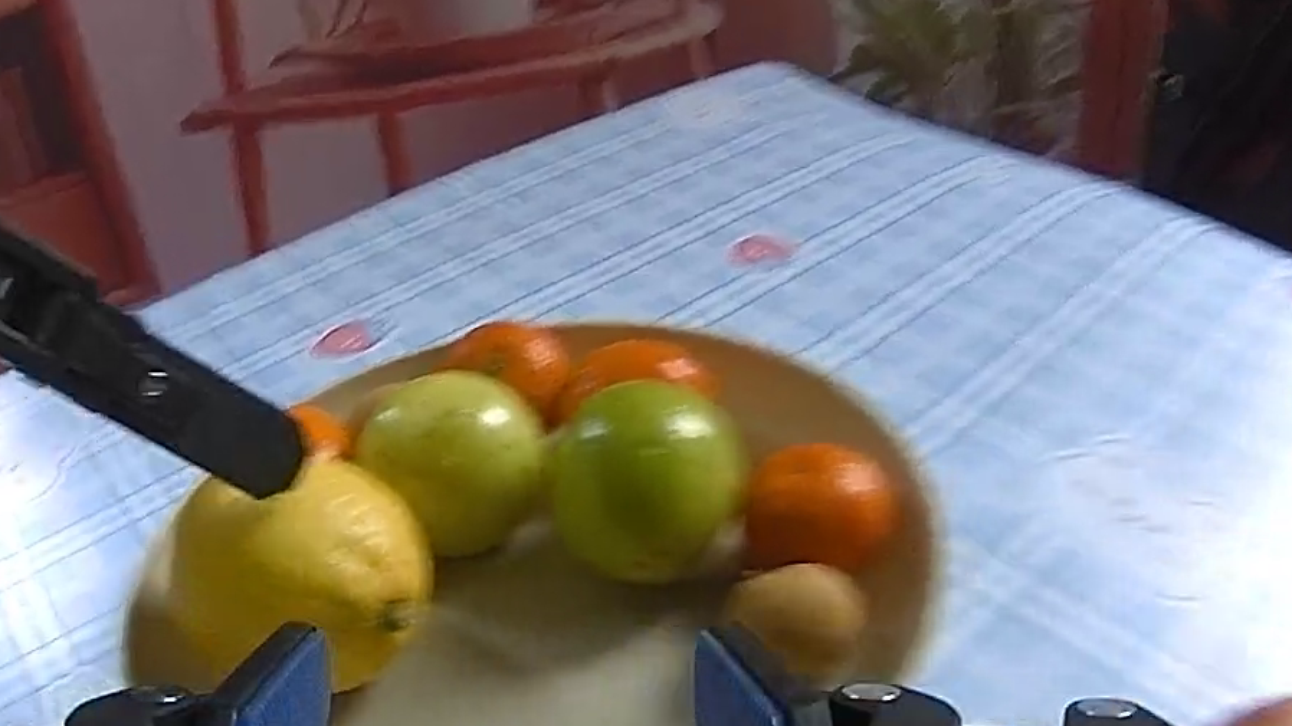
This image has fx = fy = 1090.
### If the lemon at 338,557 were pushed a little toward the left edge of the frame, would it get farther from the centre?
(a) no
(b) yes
b

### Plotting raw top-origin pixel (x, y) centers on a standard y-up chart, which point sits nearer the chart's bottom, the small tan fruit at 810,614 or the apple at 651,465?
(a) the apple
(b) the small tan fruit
a

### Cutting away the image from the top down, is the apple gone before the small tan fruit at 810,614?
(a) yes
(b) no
a

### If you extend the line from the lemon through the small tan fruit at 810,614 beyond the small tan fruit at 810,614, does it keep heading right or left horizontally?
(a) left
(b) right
b

